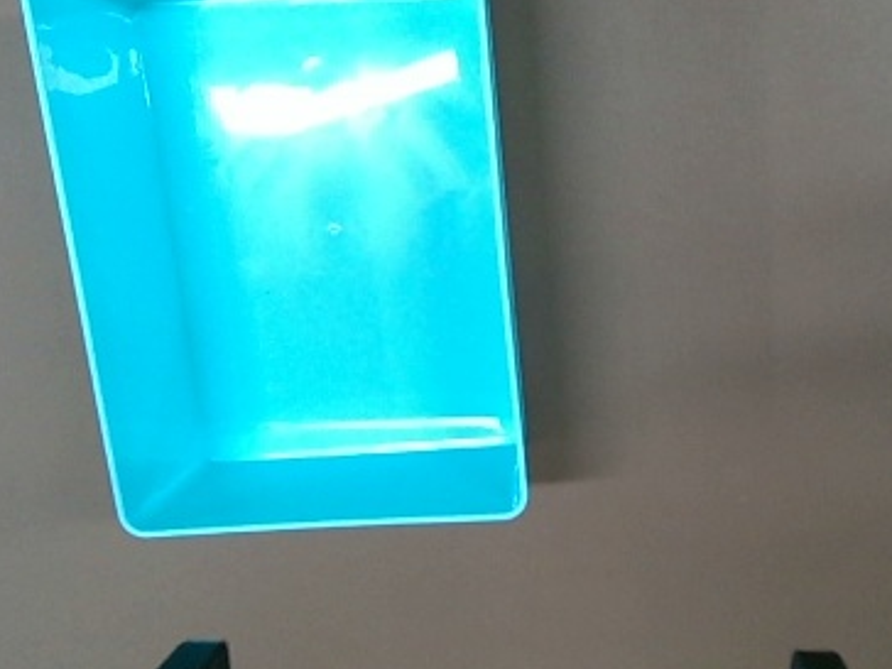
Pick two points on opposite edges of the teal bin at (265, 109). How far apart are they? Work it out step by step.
Actual size ≈ 25.1 cm
Edge pixels: (69, 257), (503, 216)
Apparent size = √((503 - 69)² + (257 - 216)²) = 436 px
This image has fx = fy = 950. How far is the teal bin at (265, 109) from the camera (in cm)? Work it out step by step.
Distance from the camera = focal length × actual size / apparent size = 950 × 25.1 / 436 = 54.7 cm
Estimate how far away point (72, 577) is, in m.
0.670
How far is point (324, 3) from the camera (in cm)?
58.0
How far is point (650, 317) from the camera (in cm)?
61.3
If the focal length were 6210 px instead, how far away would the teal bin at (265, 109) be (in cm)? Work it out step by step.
Distance from the camera = focal length × actual size / apparent size = 6210 × 25.1 / 436 = 357.5 cm
